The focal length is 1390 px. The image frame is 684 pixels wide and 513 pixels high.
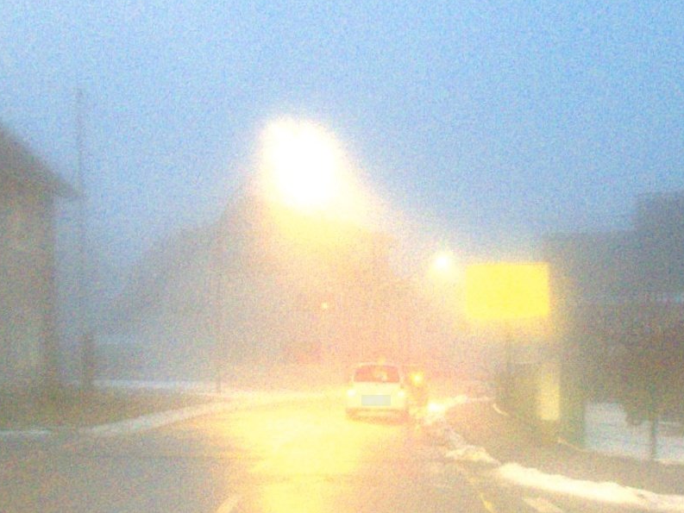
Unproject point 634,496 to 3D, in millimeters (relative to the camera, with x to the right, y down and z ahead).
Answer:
(3097, 2422, 14576)

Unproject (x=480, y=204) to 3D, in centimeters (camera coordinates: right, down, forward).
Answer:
(468, -165, 4690)

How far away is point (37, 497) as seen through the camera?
1404 cm

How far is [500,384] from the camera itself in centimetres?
4666

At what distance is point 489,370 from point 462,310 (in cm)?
213

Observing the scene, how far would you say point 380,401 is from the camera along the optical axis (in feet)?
112

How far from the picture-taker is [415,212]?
4719 cm

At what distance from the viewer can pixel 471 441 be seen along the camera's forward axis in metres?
20.8

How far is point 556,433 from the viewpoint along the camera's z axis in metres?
23.9

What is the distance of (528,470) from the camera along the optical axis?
16.9m

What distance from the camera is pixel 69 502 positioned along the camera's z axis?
44.0 feet

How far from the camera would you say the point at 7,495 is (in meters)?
14.0

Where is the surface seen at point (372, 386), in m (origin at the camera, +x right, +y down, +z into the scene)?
(0.75, 3.07, 34.27)
